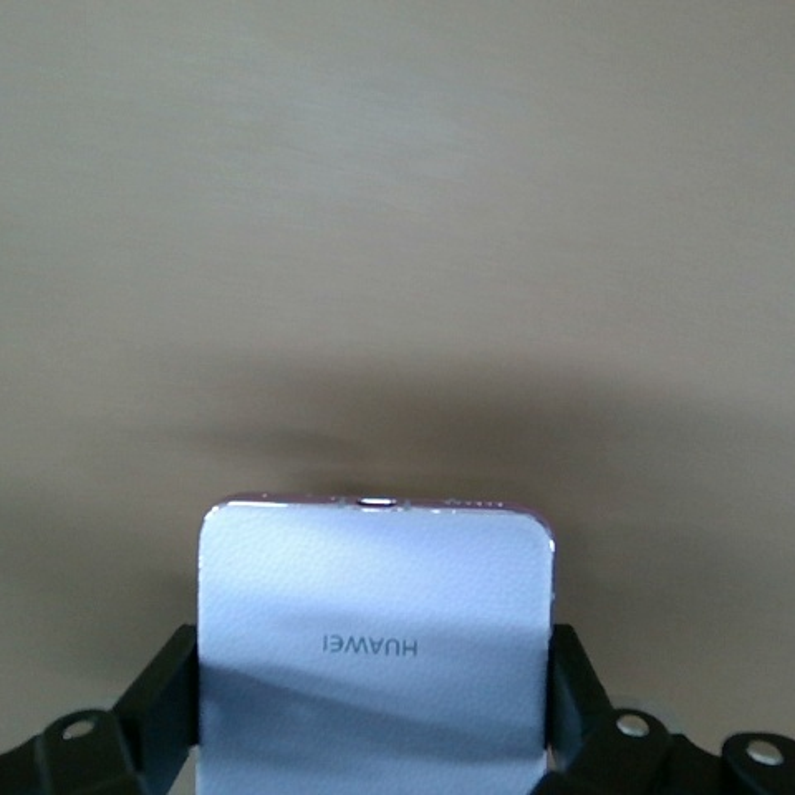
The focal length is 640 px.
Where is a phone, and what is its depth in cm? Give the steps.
Pixel: (375, 628)
Edges: (198, 644), (546, 646)
Size in the image = √((546 − 198)² + (646 − 644)²) = 348 px
Actual size ≈ 7.0 cm
Depth = focal length × actual size ÷ size in the image = 640 × 7.0 ÷ 348 = 12.9 cm
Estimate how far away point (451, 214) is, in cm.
18.4
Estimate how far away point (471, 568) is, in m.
0.128
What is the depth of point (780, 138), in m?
0.176
